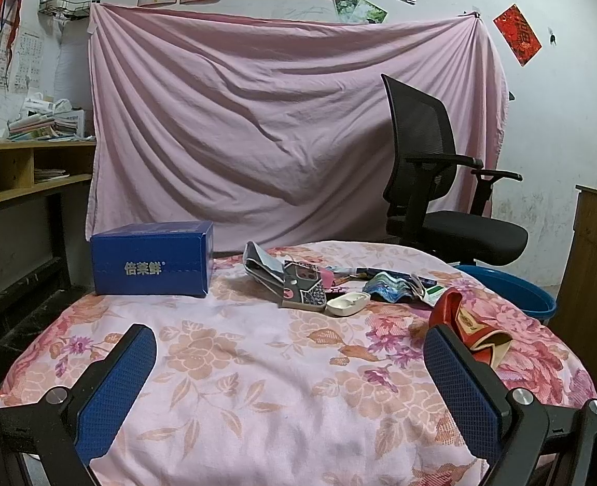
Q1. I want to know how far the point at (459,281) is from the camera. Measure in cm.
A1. Around 46.0 cm.

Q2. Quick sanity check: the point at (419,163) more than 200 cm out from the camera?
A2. nope

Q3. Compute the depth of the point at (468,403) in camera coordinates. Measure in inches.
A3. I'd say 2.9 in.

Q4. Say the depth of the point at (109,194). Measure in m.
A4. Estimated at 1.115 m.

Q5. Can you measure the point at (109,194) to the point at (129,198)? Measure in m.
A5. That's roughly 0.086 m.

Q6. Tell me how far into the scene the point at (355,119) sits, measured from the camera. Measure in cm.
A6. Somewhere near 126.9 cm.

